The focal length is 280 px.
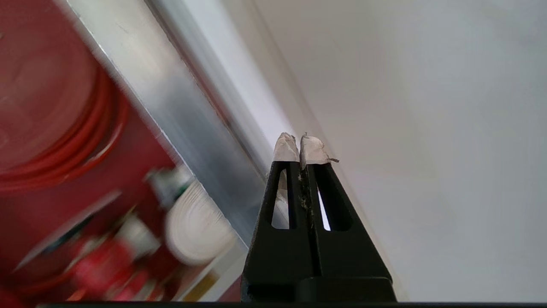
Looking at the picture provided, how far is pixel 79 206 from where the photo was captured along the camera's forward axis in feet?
1.976

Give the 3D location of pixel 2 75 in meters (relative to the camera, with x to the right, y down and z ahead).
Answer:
(-0.463, -0.136, 0.459)

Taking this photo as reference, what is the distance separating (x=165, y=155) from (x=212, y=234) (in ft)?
0.765

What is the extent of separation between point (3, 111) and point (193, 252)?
44.7 cm

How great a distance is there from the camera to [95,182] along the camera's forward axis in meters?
0.619

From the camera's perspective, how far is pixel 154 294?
24.45 inches

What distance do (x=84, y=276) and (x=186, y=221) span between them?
0.219m

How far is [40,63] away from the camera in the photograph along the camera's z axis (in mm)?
480

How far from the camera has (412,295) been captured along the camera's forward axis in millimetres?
711

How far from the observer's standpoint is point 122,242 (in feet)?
1.924

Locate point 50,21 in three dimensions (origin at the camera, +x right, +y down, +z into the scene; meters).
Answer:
(-0.402, -0.241, 0.482)

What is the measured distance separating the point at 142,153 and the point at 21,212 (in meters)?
0.257

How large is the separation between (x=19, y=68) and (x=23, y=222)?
0.308 m

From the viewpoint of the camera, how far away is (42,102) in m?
0.487

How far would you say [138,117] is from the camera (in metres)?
0.657

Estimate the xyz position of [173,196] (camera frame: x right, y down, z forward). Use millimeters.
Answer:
(-240, 97, 645)

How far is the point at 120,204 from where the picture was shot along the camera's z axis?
0.647 meters

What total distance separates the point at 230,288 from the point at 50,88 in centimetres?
55.6
